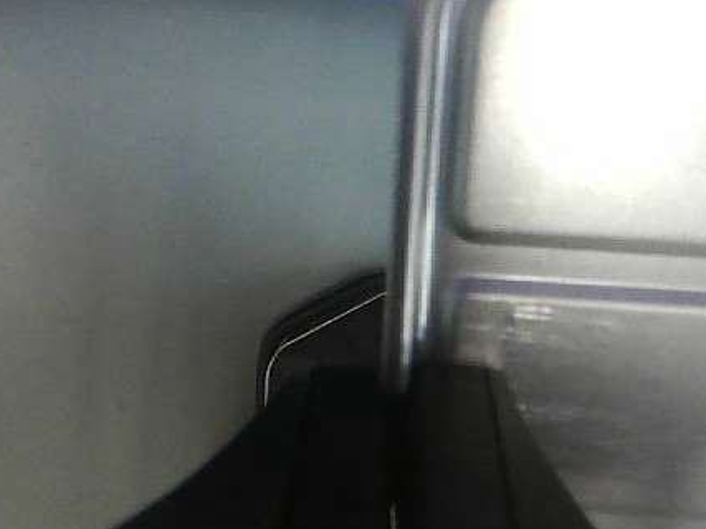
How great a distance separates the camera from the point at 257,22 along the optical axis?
35.21 inches

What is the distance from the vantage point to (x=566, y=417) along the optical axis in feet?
0.42

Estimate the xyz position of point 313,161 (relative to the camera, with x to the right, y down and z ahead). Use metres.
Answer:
(-0.044, -0.116, 0.914)

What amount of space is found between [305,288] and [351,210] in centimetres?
10.7

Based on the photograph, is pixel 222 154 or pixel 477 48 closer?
pixel 477 48

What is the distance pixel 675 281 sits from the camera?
12.3 centimetres

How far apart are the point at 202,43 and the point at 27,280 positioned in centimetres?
34.0

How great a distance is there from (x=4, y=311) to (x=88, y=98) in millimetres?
275

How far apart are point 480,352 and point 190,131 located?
2.581 ft

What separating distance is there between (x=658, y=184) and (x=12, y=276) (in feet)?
3.07

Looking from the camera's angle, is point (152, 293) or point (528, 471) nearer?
point (528, 471)

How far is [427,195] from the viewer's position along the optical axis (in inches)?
4.54

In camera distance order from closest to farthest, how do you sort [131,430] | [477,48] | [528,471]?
[528,471] → [477,48] → [131,430]

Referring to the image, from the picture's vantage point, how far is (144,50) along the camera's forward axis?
888mm

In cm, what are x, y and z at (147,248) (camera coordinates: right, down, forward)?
(-21.7, -1.7, 87.8)

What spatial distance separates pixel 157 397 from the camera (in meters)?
1.03

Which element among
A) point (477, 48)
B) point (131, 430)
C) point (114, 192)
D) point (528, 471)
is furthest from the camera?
point (131, 430)

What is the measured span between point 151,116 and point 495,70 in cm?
79.8

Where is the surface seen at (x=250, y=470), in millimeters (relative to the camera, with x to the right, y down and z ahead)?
(-11, 22, 87)

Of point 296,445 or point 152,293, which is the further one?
point 152,293

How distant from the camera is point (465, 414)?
0.336 ft

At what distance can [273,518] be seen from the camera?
7.6 cm

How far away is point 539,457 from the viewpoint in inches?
3.66
